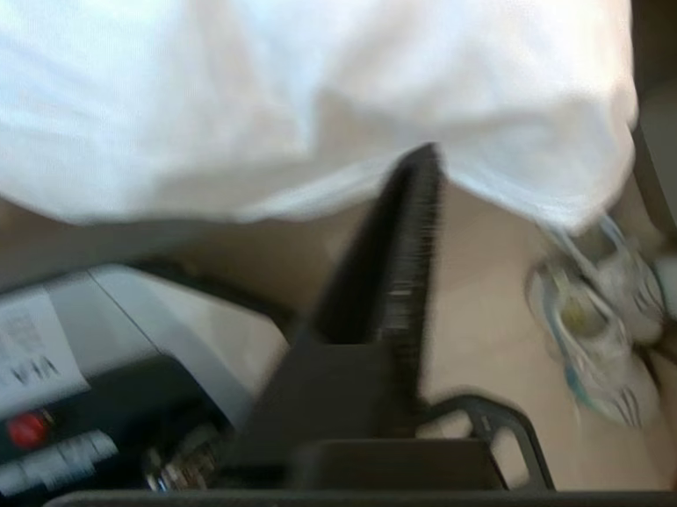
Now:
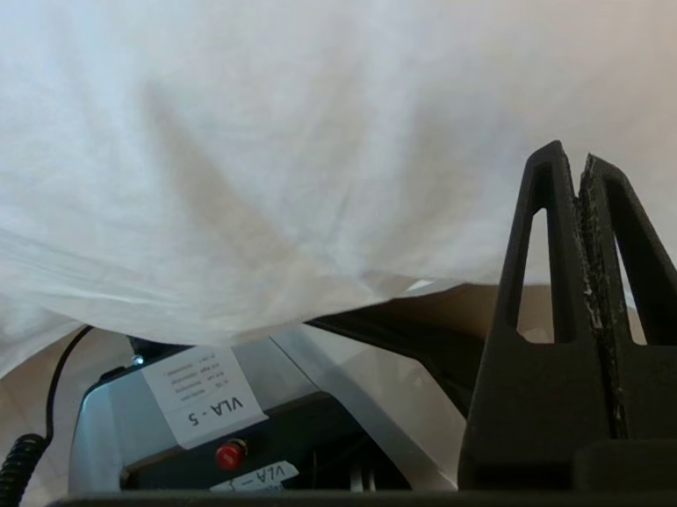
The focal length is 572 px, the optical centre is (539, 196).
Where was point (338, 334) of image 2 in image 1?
[187, 290]
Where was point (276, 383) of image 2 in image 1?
[104, 344]
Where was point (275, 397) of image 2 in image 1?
[101, 362]
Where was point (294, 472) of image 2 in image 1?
[109, 445]
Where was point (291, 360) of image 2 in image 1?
[127, 316]
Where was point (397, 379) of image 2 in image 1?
[247, 340]
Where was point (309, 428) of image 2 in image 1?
[139, 395]
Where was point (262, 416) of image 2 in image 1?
[83, 385]
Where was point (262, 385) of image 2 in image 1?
[86, 347]
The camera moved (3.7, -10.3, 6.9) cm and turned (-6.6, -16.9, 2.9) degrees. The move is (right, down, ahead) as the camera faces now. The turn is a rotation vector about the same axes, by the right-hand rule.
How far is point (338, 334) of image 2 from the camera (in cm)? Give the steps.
Match in image 1: (187, 290)
Lens distortion: small
Corrected for the turn = (187, 290) rotated by (6.6, 16.9, -2.9) degrees = (394, 227)
Parallax in y = 227 - 334 = -107 px
Pixels from centre = 227 - 196 = 31 px
Depth = (focal length * move down - pixels from centre * move ahead) / parallax = (572 * (-10.3) - 31 * 6.9) / (-107) = (-5891.6 - 213.9) / (-107) = -6105.5 / (-107) = 57.1 cm
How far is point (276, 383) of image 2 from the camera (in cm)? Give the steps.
Match in image 1: (104, 344)
Lens distortion: small
Corrected for the turn = (104, 344) rotated by (6.6, 16.9, -2.9) degrees = (338, 273)
Parallax in y = 273 - 383 = -110 px
Pixels from centre = 273 - 196 = 77 px
Depth = (focal length * move down - pixels from centre * move ahead) / parallax = (572 * (-10.3) - 77 * 6.9) / (-110) = (-5891.6 - 531.3) / (-110) = -6422.9 / (-110) = 58.4 cm
